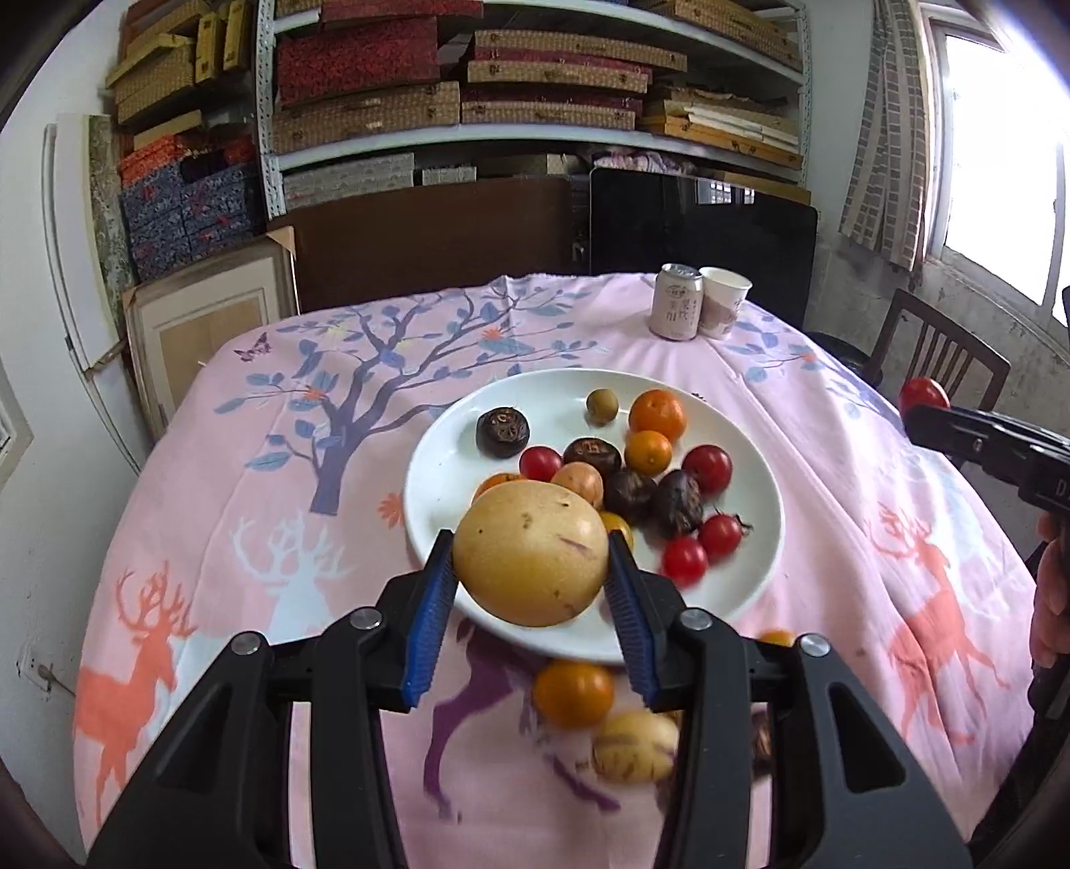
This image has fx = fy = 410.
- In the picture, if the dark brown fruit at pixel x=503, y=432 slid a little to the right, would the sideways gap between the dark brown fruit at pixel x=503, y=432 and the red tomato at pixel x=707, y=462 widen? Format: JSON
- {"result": "no"}
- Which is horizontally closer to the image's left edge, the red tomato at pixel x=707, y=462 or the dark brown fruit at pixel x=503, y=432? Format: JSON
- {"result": "the dark brown fruit"}
